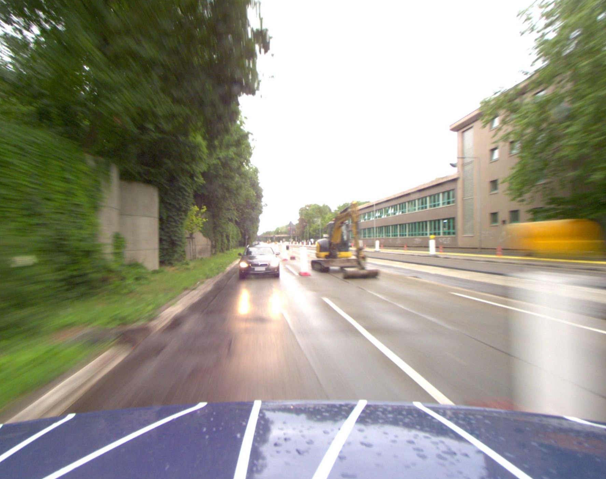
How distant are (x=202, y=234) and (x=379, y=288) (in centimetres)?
1944

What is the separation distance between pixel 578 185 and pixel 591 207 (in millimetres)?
4717

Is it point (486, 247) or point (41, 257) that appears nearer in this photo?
point (41, 257)

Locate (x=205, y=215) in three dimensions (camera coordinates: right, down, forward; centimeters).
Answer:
(-887, -212, 2667)

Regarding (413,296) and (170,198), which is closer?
(413,296)

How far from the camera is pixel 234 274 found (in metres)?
15.9

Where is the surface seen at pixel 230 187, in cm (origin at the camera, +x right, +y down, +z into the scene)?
(-619, -425, 2524)

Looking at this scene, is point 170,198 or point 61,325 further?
point 170,198

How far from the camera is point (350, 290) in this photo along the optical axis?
10.3 metres

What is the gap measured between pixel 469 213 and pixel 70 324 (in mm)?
46281

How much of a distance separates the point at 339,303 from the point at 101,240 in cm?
676

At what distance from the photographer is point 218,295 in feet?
31.7

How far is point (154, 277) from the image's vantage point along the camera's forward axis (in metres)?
12.3

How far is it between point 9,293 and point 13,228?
102 inches

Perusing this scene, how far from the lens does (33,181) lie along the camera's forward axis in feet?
21.8

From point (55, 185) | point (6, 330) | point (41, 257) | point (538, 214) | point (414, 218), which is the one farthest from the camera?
point (414, 218)

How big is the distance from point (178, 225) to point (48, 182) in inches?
399

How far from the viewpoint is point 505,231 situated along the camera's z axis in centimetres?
3756

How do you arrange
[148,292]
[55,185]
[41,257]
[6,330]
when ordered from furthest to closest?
[148,292], [55,185], [41,257], [6,330]

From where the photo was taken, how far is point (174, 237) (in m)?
16.2

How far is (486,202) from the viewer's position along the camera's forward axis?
133ft

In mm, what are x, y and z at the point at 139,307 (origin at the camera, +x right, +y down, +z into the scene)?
(-3797, 1574, 6641)

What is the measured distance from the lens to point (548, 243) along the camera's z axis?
32488 mm
